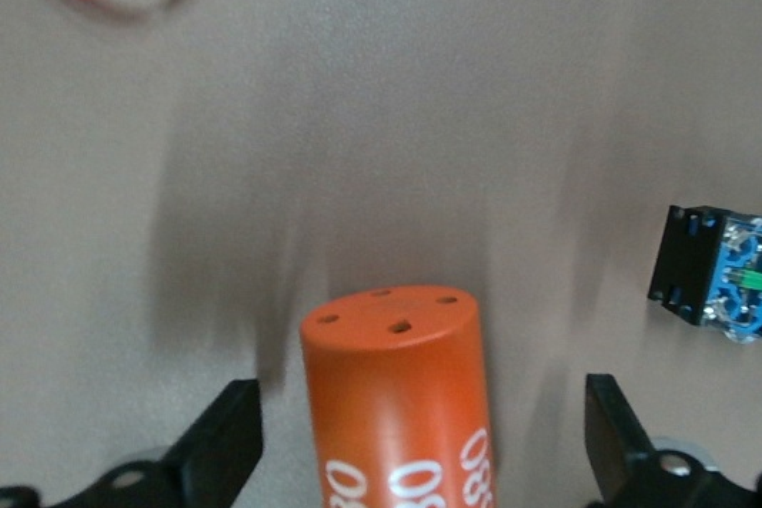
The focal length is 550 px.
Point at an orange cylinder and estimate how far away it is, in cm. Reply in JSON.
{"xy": [394, 363], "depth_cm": 12.3}
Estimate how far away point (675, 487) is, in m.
0.10
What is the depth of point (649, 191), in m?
0.18
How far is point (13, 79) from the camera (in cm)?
13.7
